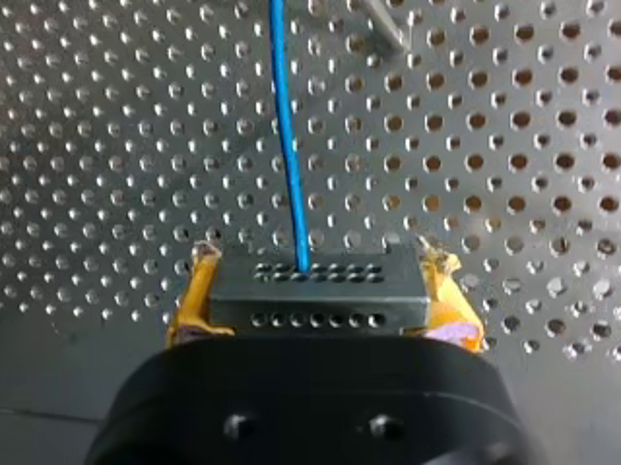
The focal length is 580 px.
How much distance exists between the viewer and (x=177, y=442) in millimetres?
71

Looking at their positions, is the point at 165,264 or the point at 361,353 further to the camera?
the point at 165,264

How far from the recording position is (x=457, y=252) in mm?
289

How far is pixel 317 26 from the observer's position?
29.8 centimetres

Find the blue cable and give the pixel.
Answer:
[288,124]

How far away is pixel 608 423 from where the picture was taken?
10.89 inches

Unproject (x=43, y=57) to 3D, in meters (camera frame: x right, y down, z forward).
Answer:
(-0.157, -0.103, 0.347)

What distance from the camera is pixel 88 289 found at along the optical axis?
0.355 m

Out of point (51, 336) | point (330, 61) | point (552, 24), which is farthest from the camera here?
point (51, 336)

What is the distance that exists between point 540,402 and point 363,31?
0.203 meters

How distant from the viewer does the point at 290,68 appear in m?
0.304

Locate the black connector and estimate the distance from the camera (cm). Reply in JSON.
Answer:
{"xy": [319, 295], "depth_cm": 11.0}

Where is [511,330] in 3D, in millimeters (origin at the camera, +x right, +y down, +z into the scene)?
(99, 48, 286)

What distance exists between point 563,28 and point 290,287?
220 millimetres

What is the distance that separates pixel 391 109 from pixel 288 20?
71 mm

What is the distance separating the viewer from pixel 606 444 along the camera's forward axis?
278mm

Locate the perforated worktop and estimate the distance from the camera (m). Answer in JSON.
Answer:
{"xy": [53, 146], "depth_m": 0.351}

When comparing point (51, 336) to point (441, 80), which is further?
point (51, 336)

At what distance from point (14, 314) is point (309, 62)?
0.803ft

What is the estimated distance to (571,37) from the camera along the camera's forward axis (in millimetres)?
266
